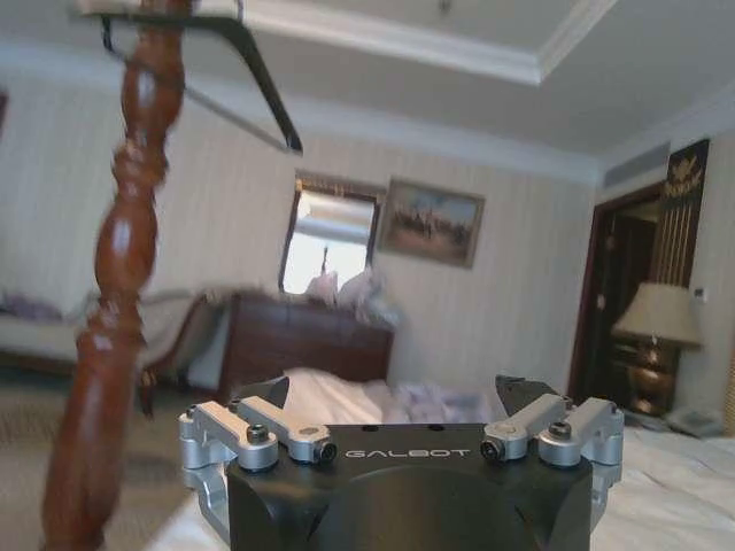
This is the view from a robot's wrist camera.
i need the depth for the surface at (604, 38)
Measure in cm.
235.2

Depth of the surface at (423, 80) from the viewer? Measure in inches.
121.5

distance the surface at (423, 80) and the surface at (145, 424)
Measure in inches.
112.1

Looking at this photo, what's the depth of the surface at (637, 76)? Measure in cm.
263.3

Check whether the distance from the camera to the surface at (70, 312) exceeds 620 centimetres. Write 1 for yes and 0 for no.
0

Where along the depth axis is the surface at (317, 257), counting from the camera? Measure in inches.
144.0

